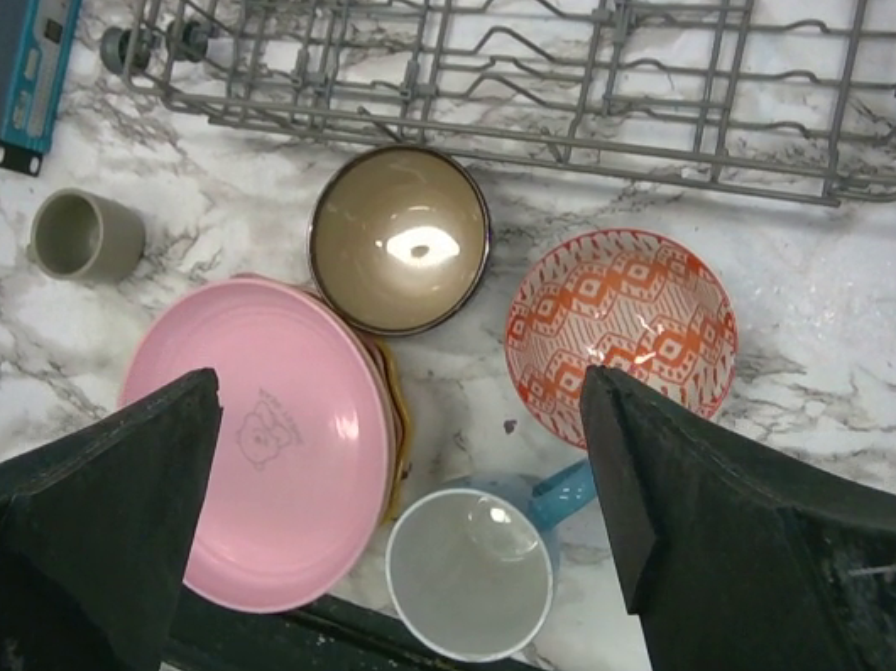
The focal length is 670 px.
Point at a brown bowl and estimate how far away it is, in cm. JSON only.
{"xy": [399, 239], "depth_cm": 43.4}
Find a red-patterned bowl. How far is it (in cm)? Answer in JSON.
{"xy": [617, 298], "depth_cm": 38.9}
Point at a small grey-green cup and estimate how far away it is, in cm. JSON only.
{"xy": [70, 252], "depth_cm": 49.6}
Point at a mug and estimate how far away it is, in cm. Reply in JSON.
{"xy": [470, 551], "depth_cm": 38.9}
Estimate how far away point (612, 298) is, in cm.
39.0
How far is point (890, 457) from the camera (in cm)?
35.2
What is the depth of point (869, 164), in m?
0.363
